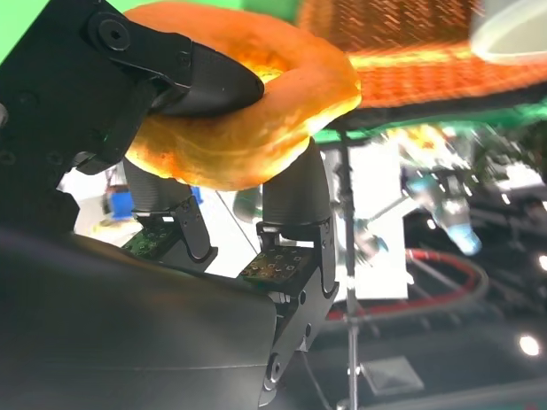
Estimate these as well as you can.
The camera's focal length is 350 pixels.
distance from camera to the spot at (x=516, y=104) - 0.87m
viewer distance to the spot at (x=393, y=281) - 2.08m
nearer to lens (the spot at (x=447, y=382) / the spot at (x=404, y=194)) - the spot at (x=404, y=194)
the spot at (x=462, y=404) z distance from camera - 2.84m
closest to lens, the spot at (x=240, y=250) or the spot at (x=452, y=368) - the spot at (x=240, y=250)
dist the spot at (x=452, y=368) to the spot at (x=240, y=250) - 2.70m
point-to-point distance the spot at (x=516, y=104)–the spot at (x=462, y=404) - 2.92m
